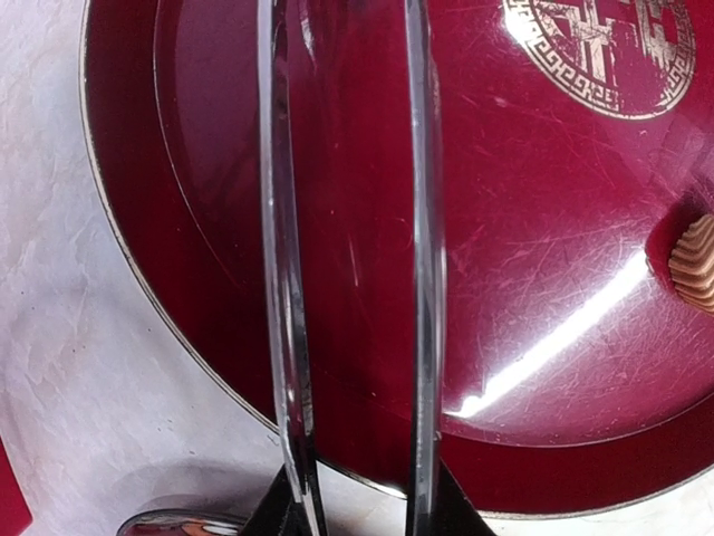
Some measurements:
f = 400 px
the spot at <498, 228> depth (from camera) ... 0.101 m
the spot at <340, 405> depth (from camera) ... 0.108 m
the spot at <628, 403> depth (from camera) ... 0.106 m
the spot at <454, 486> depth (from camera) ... 0.071 m
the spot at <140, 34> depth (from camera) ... 0.092 m
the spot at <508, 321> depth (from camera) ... 0.106 m
